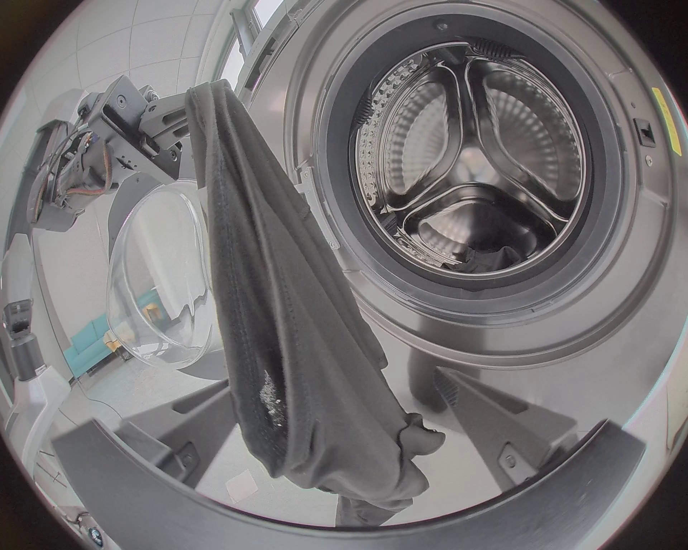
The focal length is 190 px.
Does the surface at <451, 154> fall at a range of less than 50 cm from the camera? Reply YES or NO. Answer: YES
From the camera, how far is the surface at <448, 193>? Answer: 37.8 cm
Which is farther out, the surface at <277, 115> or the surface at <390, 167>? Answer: the surface at <390, 167>
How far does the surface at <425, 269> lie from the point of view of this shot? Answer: 26.2 cm
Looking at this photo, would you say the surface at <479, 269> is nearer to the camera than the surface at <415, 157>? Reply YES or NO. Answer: YES
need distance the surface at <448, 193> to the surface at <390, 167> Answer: 17.0 cm
